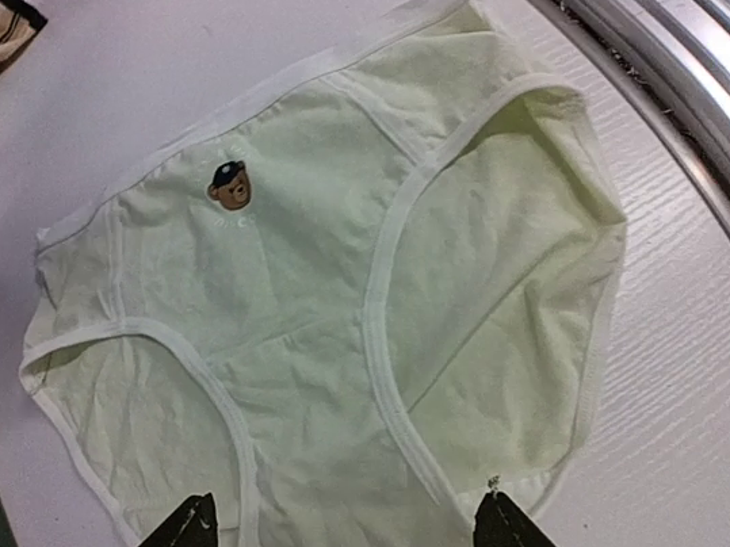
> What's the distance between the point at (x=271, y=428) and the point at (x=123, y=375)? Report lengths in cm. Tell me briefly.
The distance separating the point at (x=271, y=428) and the point at (x=123, y=375) is roughly 8.4 cm.
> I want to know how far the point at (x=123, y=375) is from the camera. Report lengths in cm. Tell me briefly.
Seen from the camera, the point at (x=123, y=375) lies at a depth of 19.7 cm.
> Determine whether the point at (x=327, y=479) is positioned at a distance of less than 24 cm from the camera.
Yes.
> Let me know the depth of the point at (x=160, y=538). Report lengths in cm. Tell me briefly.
In this image, the depth of the point at (x=160, y=538) is roughly 6.9 cm.
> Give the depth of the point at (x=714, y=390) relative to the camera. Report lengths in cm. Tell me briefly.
The point at (x=714, y=390) is at a depth of 13.1 cm.
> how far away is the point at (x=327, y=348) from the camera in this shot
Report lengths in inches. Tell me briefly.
The point at (x=327, y=348) appears at a camera distance of 6.8 in.
